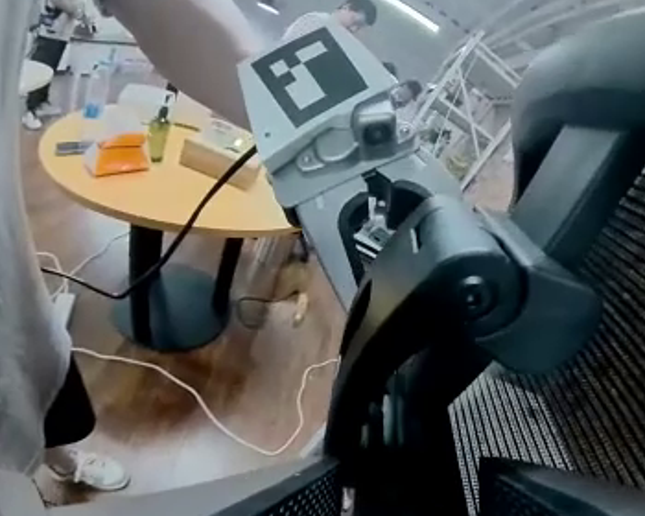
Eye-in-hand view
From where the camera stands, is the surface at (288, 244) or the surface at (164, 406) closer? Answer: The surface at (164, 406) is nearer.
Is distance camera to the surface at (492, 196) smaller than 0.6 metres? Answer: No.
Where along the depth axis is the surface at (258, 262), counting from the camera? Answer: 1.79 metres, roughly.
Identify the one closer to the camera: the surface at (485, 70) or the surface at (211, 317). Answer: The surface at (211, 317) is nearer.
